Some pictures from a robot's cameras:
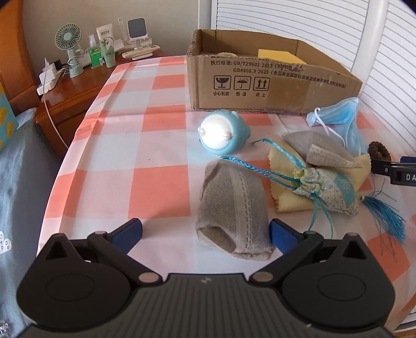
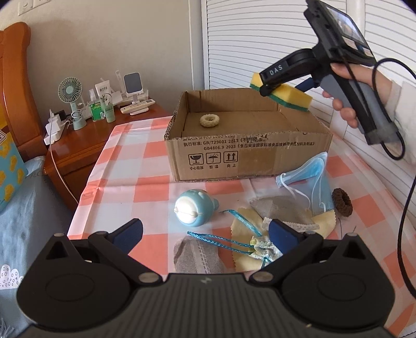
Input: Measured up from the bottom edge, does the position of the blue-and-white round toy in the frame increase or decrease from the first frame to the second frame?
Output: decrease
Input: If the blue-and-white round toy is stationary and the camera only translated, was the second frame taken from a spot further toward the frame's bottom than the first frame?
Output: no
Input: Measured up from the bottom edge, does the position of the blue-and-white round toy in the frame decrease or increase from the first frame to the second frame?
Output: decrease
